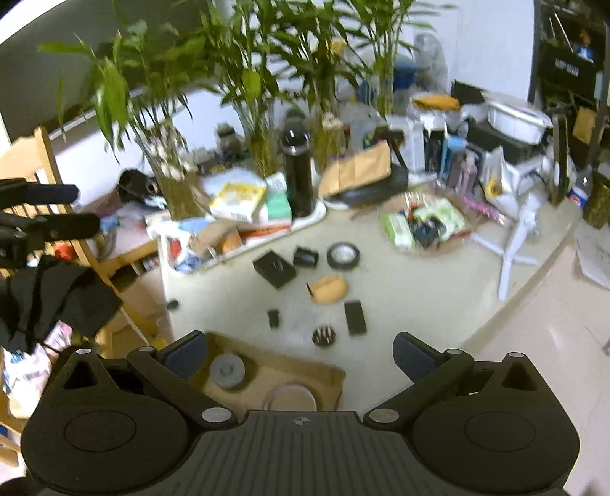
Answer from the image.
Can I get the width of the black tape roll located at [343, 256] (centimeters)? 7.2 cm
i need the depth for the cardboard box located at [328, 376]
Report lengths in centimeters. 40.1 cm
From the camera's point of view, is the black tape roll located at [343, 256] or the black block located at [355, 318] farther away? the black tape roll
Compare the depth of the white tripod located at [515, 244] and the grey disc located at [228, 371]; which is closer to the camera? the grey disc
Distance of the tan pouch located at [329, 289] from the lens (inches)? 20.6 in
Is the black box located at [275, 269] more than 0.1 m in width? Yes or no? no
